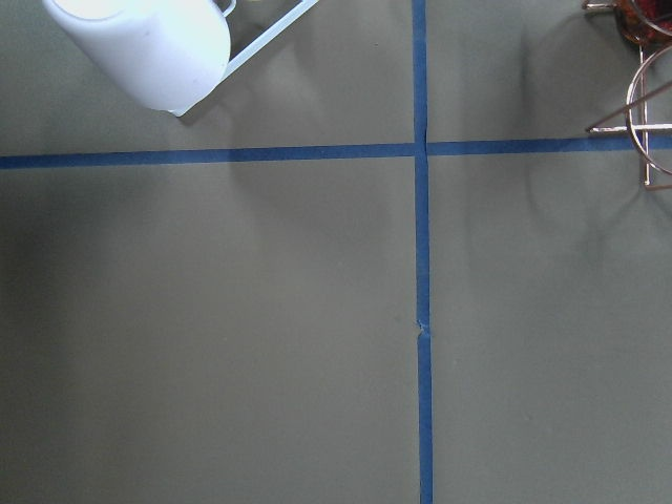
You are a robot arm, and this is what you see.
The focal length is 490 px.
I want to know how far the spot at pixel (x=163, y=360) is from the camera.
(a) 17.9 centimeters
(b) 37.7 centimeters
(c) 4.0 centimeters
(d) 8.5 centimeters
(b)

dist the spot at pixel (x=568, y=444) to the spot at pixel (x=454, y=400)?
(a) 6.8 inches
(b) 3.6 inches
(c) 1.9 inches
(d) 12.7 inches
(b)

